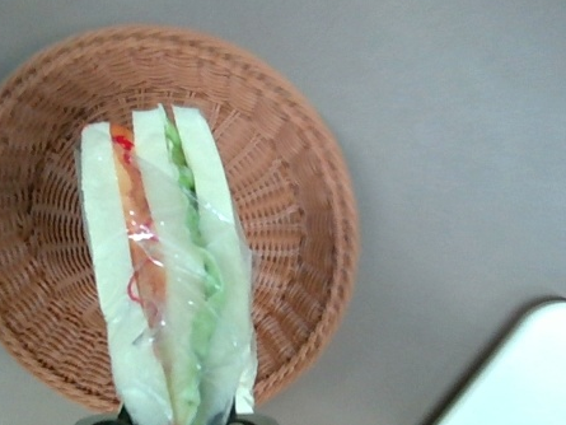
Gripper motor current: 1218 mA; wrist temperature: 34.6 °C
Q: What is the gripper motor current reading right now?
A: 1218 mA
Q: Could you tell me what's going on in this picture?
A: A plastic-wrapped white-bread sandwich is held above a round brown woven basket on a grey surface, with part of a white object in the lower right corner.
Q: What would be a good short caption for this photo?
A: Wrapped sandwich over a woven basket
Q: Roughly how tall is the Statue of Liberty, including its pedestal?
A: About 93 metres (305 feet)
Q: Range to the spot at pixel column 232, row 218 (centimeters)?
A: Approx. 14.3 centimetres.
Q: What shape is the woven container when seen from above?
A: Round
